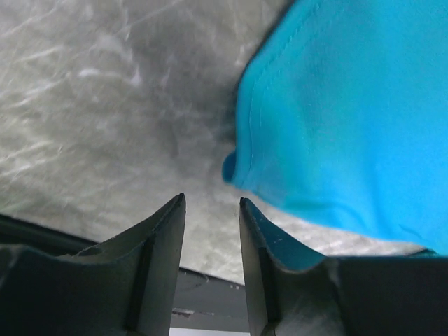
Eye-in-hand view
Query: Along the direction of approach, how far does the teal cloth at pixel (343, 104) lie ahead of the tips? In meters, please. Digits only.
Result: 0.041
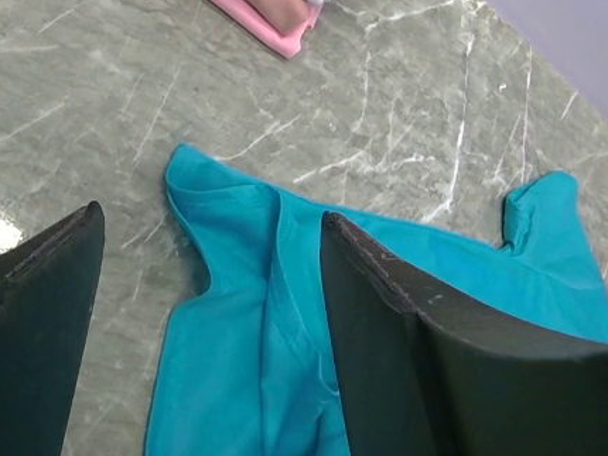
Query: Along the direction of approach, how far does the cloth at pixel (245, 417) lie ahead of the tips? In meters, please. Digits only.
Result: 0.019
